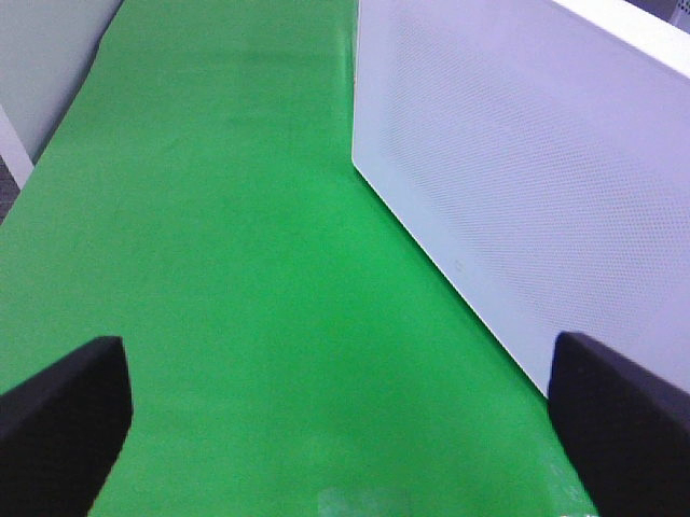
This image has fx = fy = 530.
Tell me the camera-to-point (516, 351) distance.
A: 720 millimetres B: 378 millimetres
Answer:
B
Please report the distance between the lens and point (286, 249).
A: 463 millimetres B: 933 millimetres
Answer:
A
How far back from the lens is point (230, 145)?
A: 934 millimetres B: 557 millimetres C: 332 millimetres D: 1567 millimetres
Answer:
B
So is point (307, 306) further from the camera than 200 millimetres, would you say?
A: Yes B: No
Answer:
A
